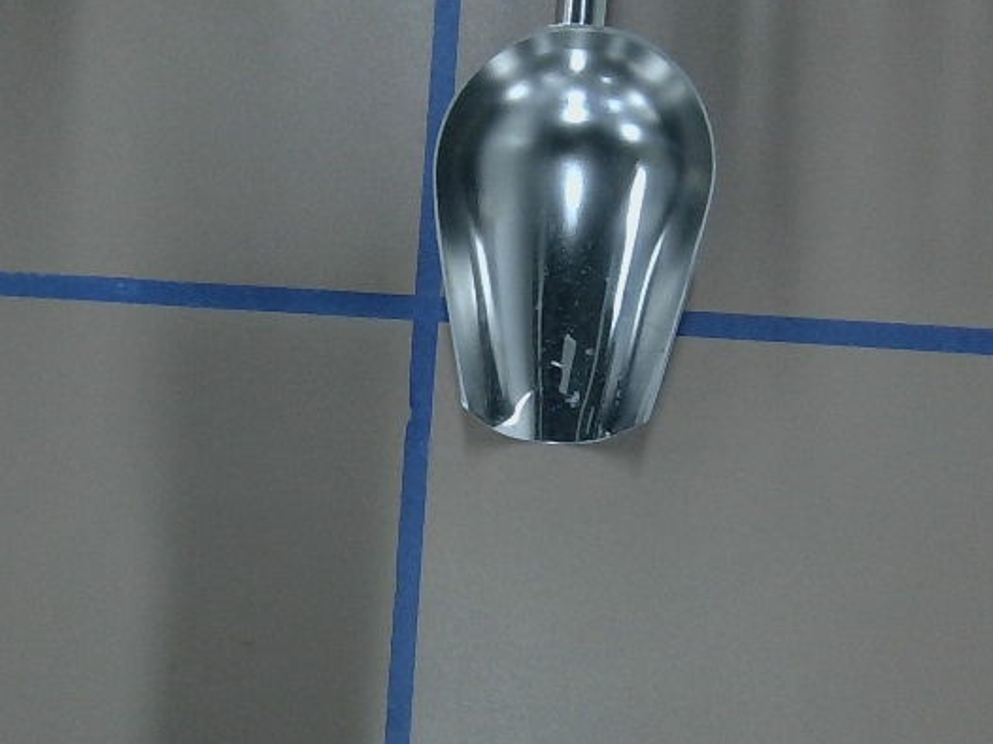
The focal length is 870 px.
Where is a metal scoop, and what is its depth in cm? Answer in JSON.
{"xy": [572, 231], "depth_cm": 30.8}
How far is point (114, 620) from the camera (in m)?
0.352
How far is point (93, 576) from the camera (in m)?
0.353
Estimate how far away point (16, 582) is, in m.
0.354
